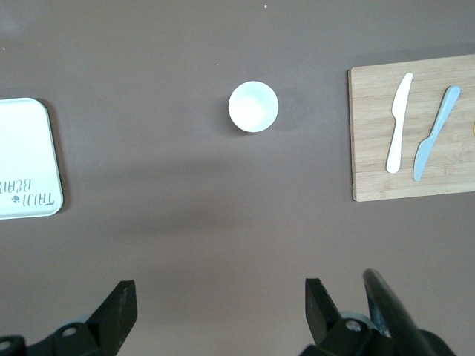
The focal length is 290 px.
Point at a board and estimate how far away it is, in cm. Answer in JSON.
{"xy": [449, 172], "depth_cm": 51.9}
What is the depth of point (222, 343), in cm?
59.5
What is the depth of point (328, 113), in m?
0.517
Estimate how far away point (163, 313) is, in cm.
58.7
